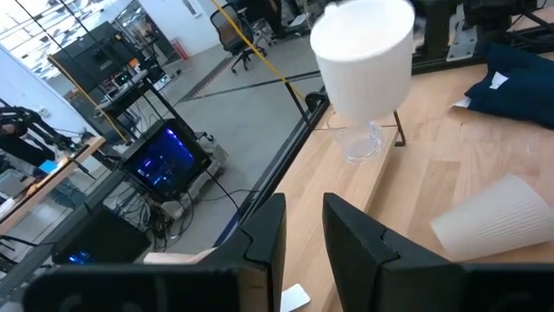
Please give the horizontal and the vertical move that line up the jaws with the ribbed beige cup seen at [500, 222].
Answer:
23.2 cm to the right and 11.4 cm down.
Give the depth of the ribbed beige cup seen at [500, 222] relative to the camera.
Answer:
30.4 cm.
